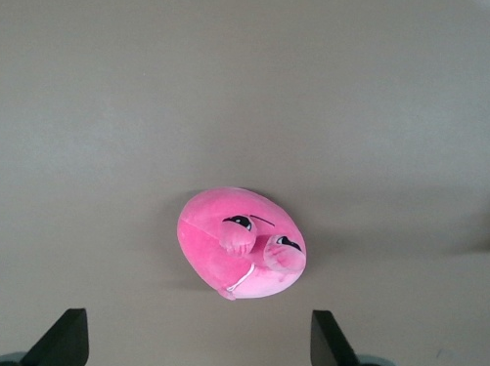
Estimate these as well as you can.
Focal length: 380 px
Relative to the jaws, the side-to-side position of the pink toy at column 243, row 244 is 3.2 centimeters right.
Along the gripper's pointing direction, the pink toy at column 243, row 244 lies ahead of the fingertips by 26.1 centimeters.
